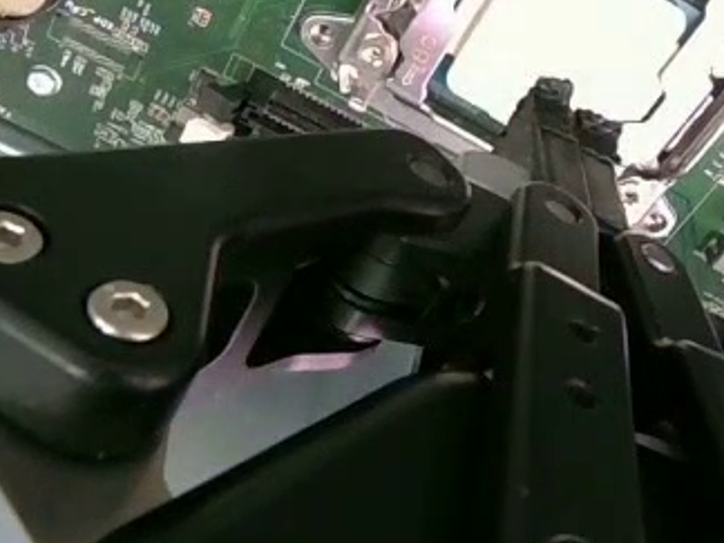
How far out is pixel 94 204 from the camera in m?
0.084

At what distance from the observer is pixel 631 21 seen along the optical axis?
0.588ft

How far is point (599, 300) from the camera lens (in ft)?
0.319

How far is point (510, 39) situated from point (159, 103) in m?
0.087

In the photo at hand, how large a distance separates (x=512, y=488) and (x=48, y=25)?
0.183 meters

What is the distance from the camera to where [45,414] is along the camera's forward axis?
2.88 inches

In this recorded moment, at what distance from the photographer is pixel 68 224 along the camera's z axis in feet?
0.264

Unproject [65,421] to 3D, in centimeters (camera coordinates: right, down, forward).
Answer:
(-2.2, 1.1, 7.3)

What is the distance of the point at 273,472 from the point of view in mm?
72

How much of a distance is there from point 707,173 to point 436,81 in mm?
70

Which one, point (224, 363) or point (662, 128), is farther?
point (662, 128)

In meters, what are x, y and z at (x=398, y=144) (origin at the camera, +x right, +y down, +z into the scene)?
(0.005, -0.016, 0.113)

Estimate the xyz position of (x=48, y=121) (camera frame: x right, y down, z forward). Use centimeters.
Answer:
(-7.7, -3.7, 22.9)

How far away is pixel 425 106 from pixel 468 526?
14.3 cm

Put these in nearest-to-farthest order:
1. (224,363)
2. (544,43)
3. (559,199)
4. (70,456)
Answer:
(70,456) → (224,363) → (559,199) → (544,43)

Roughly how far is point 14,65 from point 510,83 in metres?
0.119

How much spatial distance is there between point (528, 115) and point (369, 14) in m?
0.059

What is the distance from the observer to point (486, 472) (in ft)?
0.242

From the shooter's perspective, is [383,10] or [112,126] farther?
[112,126]

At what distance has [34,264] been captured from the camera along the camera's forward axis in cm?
7.5

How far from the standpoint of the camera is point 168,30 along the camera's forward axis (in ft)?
0.683

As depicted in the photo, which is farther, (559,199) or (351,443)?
(559,199)

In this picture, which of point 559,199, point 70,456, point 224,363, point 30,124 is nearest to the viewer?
point 70,456
